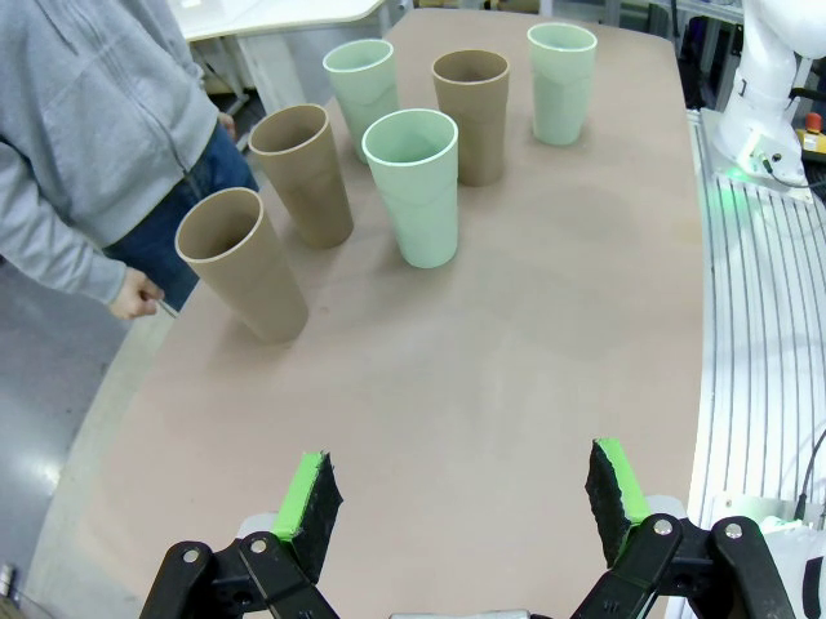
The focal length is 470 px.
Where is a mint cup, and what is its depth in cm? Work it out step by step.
Location: (411, 147)
Edges: (378, 188), (457, 188)
Size in pixels = 457 - 378 = 79 px
Physical size ~ 7.5 cm
Depth = focal length * physical size / size in pixels = 470 * 7.5 / 79 = 44.6 cm
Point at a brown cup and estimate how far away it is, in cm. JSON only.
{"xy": [319, 216], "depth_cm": 51.2}
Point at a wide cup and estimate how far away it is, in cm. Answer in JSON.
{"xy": [222, 222], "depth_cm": 42.2}
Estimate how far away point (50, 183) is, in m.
0.507
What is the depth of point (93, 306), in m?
1.844
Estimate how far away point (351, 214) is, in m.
0.561
